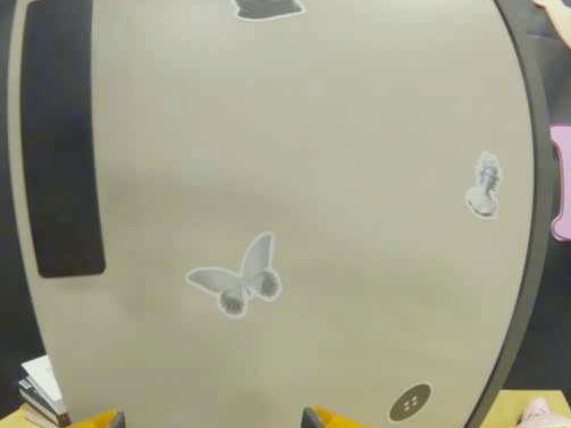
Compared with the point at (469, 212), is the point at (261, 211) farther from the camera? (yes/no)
No
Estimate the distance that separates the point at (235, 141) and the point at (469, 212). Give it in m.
Approx. 0.161 metres
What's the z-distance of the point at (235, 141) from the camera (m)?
Approx. 0.165 metres
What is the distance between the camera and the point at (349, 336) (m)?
Approx. 0.199 metres
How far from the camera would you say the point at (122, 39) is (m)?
Approx. 0.140 metres
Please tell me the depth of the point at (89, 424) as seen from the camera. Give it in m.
Approx. 0.104 metres
